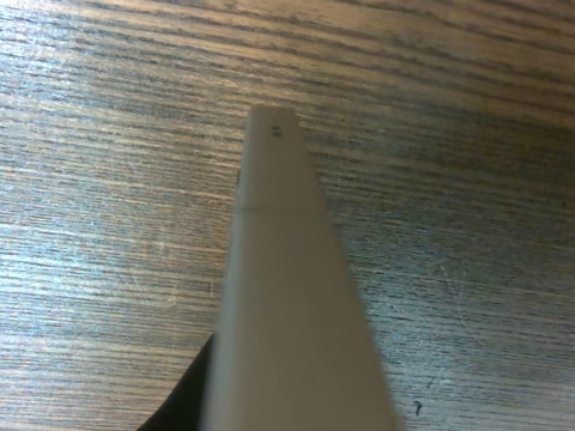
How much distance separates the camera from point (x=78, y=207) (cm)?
Looks like 9.0 centimetres.
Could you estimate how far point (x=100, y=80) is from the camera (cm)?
Somewhere near 8.0 centimetres.
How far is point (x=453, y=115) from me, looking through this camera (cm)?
The depth is 9.5 centimetres.
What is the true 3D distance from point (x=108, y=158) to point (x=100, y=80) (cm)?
approx 1.7 centimetres
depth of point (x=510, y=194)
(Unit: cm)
Maybe 10.5 centimetres.
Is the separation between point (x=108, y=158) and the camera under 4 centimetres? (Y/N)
N.
